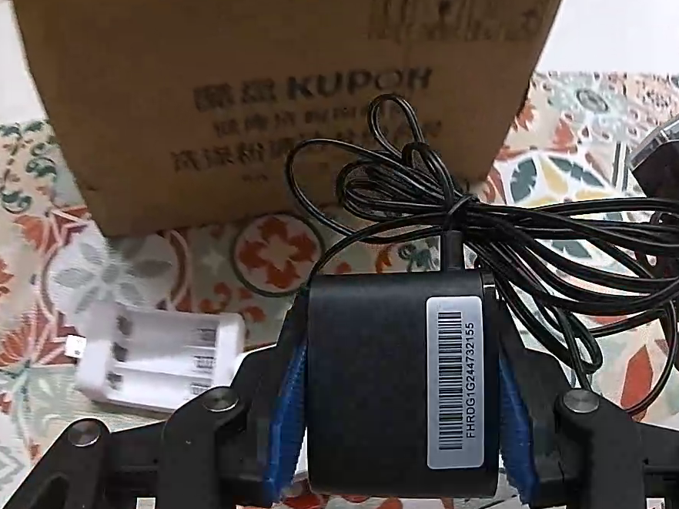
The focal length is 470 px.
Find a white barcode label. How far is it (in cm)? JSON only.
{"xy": [453, 317], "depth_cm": 9.7}
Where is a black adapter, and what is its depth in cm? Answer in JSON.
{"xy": [403, 352], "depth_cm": 9.5}
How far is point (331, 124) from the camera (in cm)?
20.9
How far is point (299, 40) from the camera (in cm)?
16.8
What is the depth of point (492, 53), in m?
0.206
